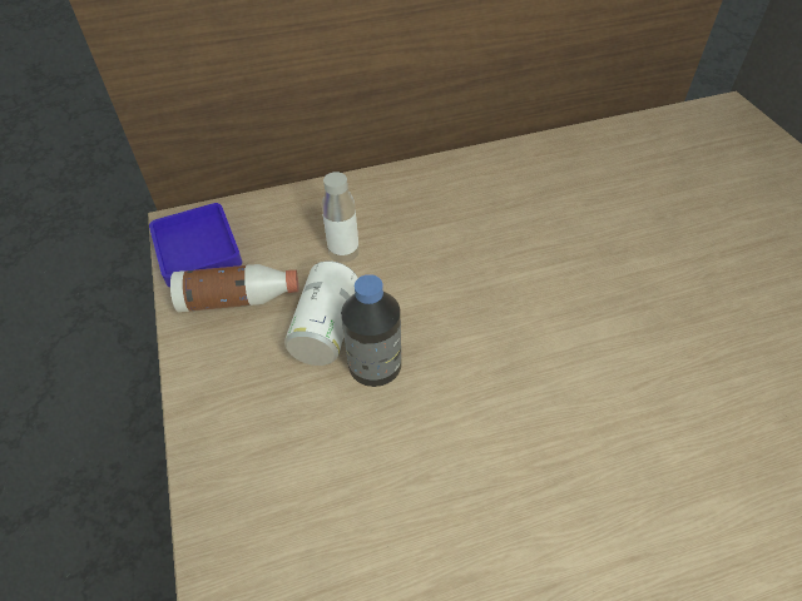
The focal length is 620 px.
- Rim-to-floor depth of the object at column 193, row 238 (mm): 16
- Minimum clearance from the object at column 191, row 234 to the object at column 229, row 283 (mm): 11
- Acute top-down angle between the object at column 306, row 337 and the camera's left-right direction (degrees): 80
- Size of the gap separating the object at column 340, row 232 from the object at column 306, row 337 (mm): 56
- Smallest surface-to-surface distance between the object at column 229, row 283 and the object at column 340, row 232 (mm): 64
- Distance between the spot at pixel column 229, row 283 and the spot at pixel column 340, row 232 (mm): 159
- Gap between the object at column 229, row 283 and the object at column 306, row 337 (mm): 13
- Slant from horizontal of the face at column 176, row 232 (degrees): 1
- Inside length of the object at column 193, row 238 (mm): 115
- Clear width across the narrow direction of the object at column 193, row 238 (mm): 97
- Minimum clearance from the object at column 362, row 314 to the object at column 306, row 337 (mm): 8
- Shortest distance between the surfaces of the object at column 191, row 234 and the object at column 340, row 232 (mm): 122
